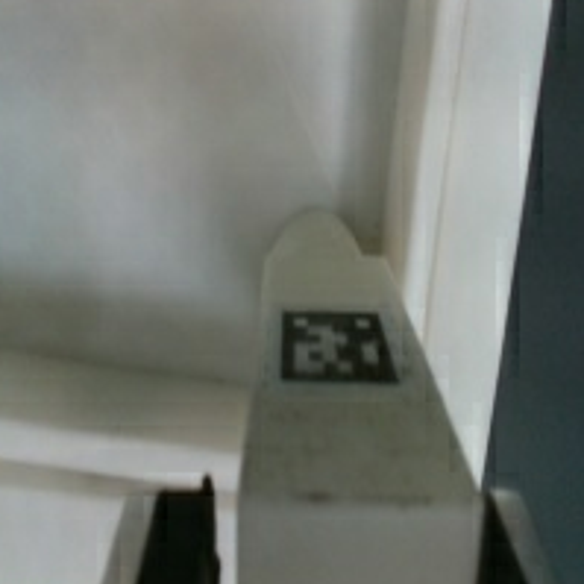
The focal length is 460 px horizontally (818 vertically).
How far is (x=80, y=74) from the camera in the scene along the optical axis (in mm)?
130

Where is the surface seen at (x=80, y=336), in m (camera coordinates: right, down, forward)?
(-0.065, 0.008, 0.142)

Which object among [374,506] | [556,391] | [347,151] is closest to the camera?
[374,506]

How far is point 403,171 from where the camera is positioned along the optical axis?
4.92 inches

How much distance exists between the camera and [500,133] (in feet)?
0.370

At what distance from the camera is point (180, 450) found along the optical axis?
122 mm

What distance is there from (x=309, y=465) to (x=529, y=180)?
11.4 centimetres

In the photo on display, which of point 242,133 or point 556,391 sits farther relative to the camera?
point 556,391

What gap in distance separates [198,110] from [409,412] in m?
0.087

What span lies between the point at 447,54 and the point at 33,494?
12.2 cm

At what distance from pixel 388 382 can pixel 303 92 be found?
73 millimetres

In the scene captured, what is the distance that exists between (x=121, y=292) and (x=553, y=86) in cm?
13.5

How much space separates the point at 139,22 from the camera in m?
0.128

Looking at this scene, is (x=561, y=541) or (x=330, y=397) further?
(x=561, y=541)

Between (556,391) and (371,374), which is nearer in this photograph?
(371,374)

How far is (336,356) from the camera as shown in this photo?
3.13 inches

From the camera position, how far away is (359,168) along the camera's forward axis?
0.139 metres

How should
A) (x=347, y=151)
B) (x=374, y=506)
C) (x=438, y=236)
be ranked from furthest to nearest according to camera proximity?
(x=347, y=151), (x=438, y=236), (x=374, y=506)

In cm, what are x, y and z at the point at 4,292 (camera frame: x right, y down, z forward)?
(-8.6, 0.0, 13.9)

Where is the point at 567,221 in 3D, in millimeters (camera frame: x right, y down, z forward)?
(88, -13, 148)

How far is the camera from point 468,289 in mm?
119

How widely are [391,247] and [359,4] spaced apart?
40 mm

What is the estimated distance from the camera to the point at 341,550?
0.196ft
